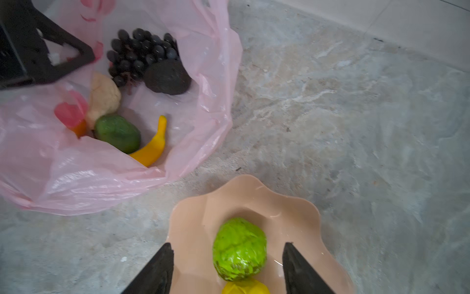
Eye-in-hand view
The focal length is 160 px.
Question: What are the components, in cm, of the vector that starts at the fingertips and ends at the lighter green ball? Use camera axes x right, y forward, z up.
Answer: 1.7, 10.8, -5.4

